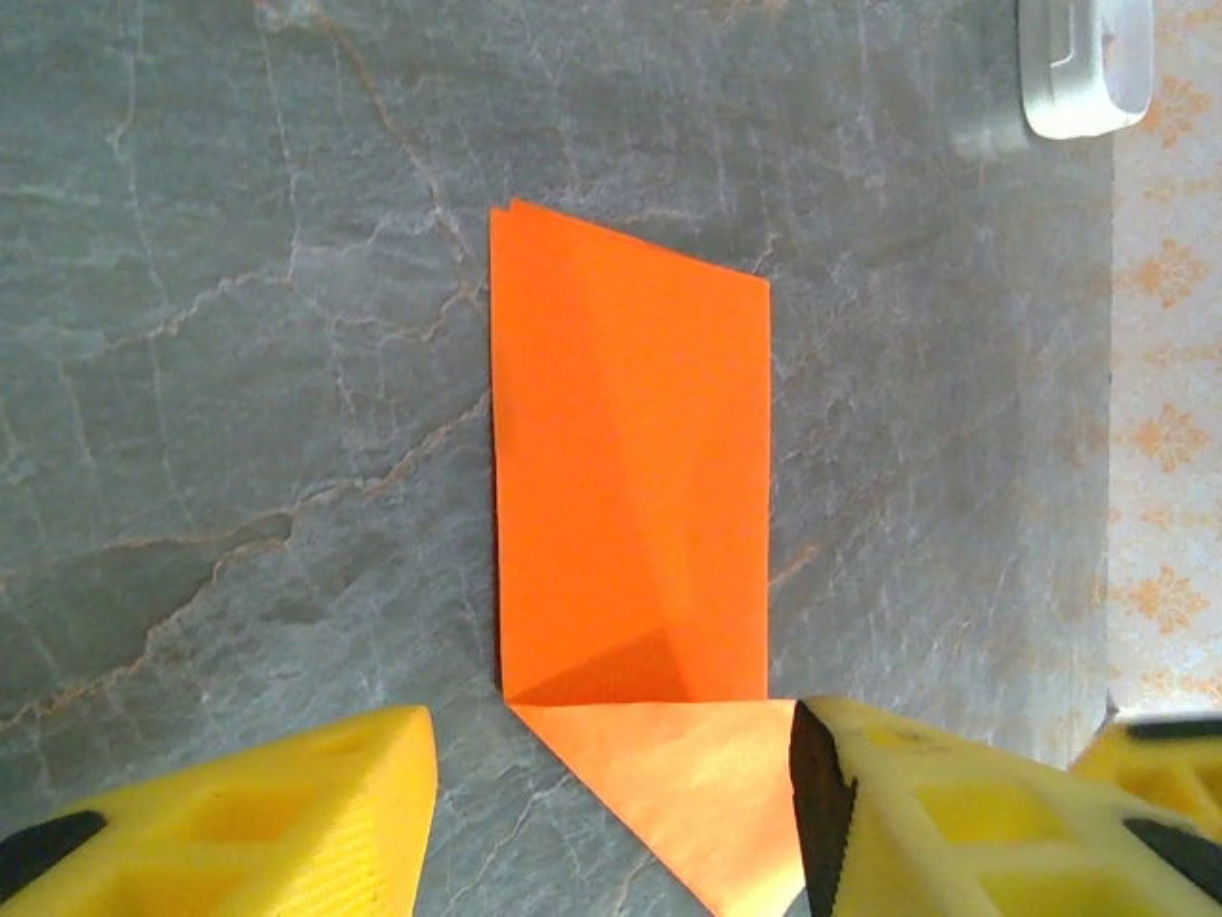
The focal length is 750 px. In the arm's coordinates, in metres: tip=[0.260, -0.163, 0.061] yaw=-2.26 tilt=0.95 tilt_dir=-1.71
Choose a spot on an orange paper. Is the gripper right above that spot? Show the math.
Orange paper: pixel (631, 344)
Spot straight below the gripper: (382, 665)
Error right in the image ≈ 0.066 m
Error up in the image ≈ 0.060 m
Image right, in the arm's axes = (cos(yaw), sin(yaw)) = (cos(-2.26), sin(-2.26)) = (-0.636, -0.772)
Image up, in the arm's axes = (-sin(yaw), cos(yaw)) = (0.772, -0.636)
Move = error right × image right + error up × image up = 0.066 × (-0.636, -0.772) + 0.060 × (0.772, -0.636) = (0.004, -0.089) m
Goal = tip + move = (0.260, -0.163) + (0.004, -0.089) = (0.264, -0.252) m
Distance to move = √(0.004² + (-0.089)²) = 0.089 m
Lined up (within 0.02 m)? 0.089 ≥ 0.02, so no
